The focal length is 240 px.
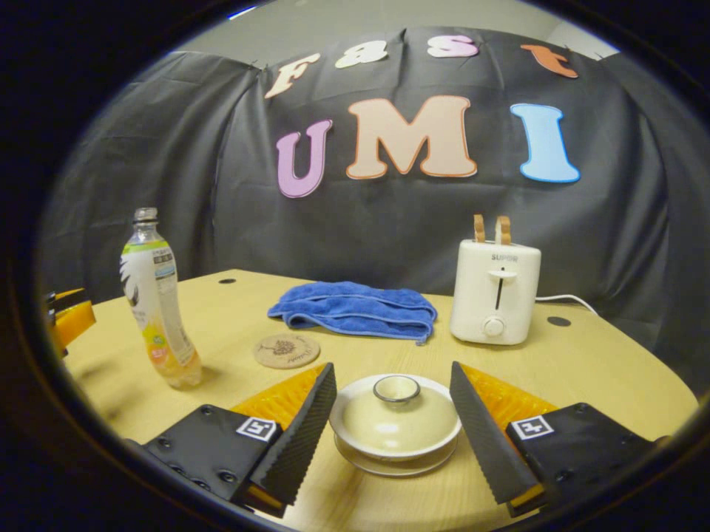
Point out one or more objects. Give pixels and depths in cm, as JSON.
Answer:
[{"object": "teacup lid", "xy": [396, 417], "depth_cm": 11.6}]

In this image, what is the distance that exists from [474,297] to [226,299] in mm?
574

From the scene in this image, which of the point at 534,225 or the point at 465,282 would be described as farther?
the point at 534,225

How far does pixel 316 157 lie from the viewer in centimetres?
75.4

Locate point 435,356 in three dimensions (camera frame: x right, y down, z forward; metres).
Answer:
(0.113, 0.150, 0.305)

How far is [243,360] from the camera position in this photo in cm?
28.3

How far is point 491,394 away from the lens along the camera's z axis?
3.48 inches

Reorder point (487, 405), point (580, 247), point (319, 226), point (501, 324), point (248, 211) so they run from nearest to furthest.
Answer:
point (487, 405) → point (501, 324) → point (580, 247) → point (319, 226) → point (248, 211)

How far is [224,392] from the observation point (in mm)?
207

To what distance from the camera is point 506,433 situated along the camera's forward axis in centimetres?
5.4

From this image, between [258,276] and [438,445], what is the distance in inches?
34.35

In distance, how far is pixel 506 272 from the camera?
0.285m

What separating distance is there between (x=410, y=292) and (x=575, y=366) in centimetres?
39.2

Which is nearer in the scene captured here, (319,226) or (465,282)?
(465,282)

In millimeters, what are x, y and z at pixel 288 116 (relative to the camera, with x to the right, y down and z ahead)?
(-319, -717, 799)

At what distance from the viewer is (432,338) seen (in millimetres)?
363

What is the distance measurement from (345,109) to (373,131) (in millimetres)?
177

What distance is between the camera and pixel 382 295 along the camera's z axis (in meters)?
0.487
